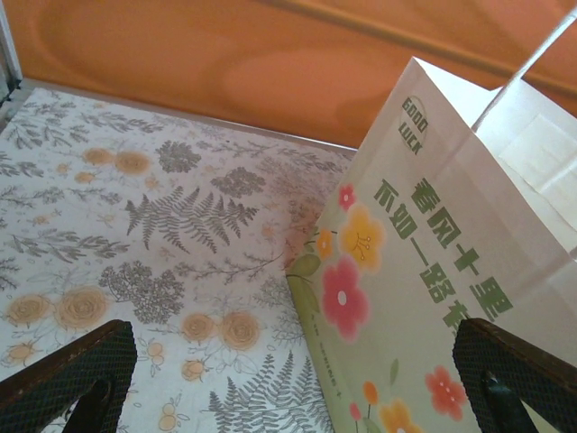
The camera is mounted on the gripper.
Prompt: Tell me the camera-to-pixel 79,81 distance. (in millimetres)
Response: Pixel 79,81 sits about 519 millimetres away.

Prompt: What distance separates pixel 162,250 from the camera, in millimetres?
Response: 379 millimetres.

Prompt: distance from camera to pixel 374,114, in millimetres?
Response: Close to 599 millimetres.

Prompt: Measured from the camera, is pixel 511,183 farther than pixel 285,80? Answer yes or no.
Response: no

